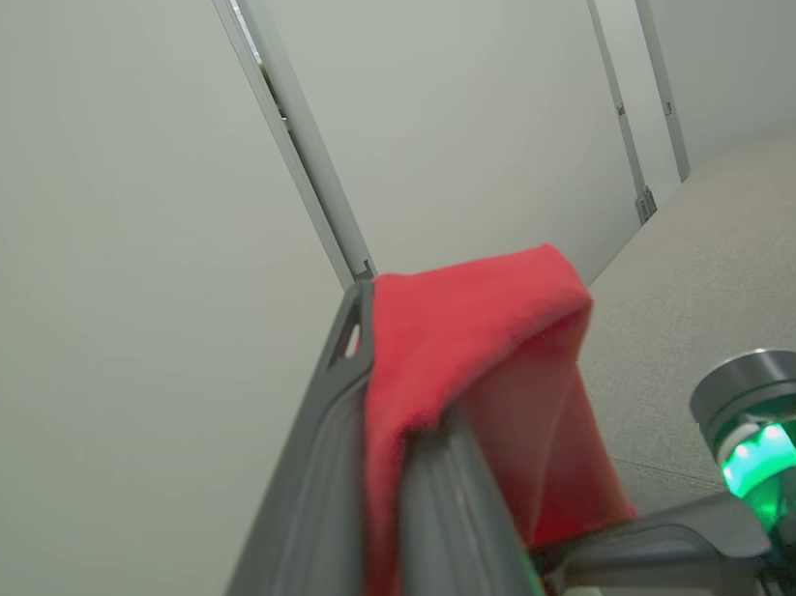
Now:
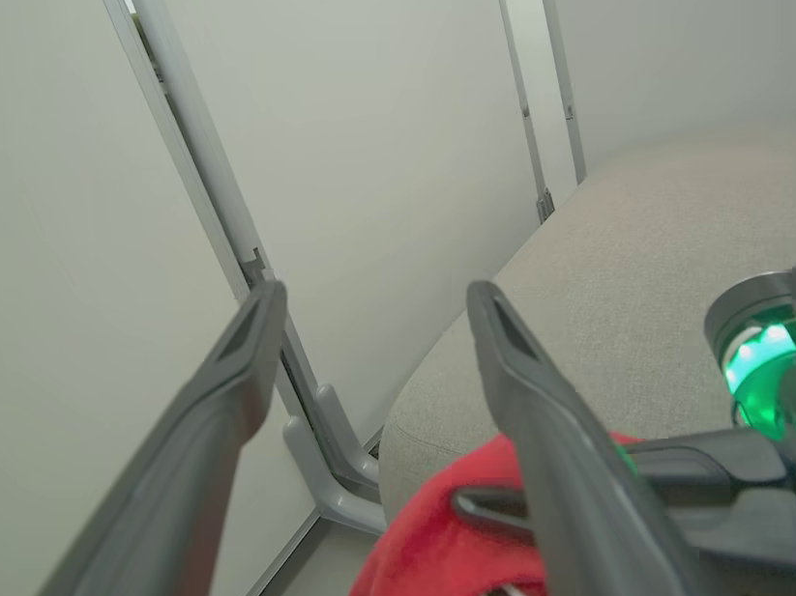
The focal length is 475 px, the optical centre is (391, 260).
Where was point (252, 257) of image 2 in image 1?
[363, 269]
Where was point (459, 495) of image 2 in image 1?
moved
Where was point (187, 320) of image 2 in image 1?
[313, 324]
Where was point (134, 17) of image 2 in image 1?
[265, 68]
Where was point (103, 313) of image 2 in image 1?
[249, 319]
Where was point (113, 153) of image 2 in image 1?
[253, 184]
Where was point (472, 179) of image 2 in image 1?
[566, 182]
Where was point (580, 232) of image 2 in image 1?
[682, 235]
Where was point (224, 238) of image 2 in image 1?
[342, 252]
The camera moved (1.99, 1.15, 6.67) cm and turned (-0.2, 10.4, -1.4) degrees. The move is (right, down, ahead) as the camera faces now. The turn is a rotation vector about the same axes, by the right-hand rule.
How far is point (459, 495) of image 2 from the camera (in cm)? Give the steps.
In image 1: it moved, so can't triangulate
Depth by eye ≈ 12.9 cm
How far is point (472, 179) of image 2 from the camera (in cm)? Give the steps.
In image 1: (566, 182)
Lens distortion: small
With the camera's turn undone = (566, 182) rotated by (0.2, -10.4, 1.4) degrees = (475, 187)
Parallax in y = 187 − 179 = 8 px, too small to triangulate
Depth by eye ≈ 122.5 cm
